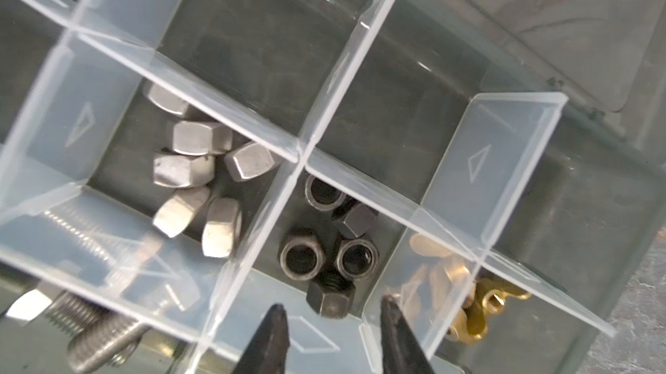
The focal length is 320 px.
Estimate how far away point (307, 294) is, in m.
0.157
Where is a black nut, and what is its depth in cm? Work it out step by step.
Position in the image: (331, 291)
Edge pixels: (311, 282), (349, 309)
Span in pixels = sqrt((349 - 311)^2 + (309 - 282)^2) = 47 px
True span: about 2.1 cm
Distance from the camera = focal length * true span / span in pixels = 320 * 2.1 / 47 = 14.3 cm
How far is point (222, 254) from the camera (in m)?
0.135
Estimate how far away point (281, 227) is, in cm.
15.9
